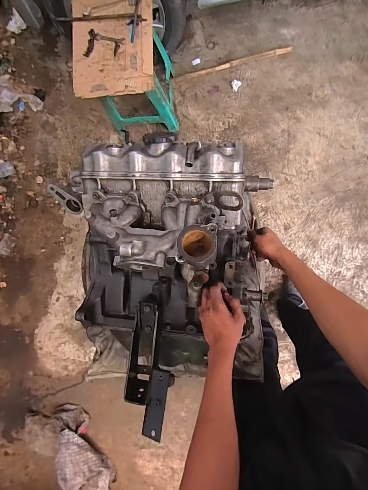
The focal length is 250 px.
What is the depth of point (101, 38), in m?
0.853
